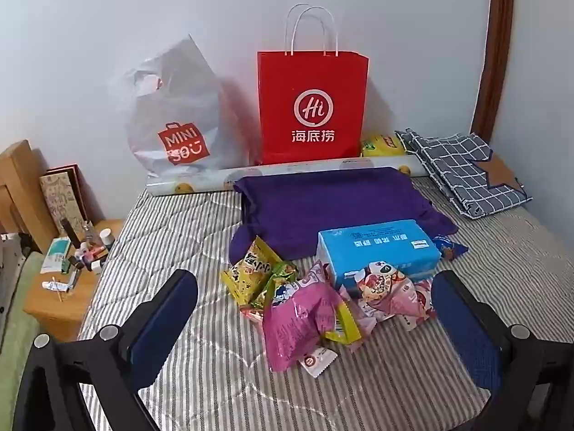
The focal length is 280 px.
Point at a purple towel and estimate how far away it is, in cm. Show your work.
Location: (283, 209)
Edge pixels: (242, 220), (432, 206)
Span in pixels = √((432 − 242)² + (220 − 206)²) = 191 px
Actual span ≈ 34.2 cm
Depth = focal length × actual span / span in pixels = 280 × 34.2 / 191 = 50.1 cm
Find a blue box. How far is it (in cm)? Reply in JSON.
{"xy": [400, 244], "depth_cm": 36.3}
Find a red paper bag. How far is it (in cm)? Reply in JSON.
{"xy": [311, 93], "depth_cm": 56.6}
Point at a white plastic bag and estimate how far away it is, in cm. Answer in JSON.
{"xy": [179, 120], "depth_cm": 49.0}
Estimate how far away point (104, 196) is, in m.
0.694
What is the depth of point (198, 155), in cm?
54.6
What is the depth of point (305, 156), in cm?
64.1
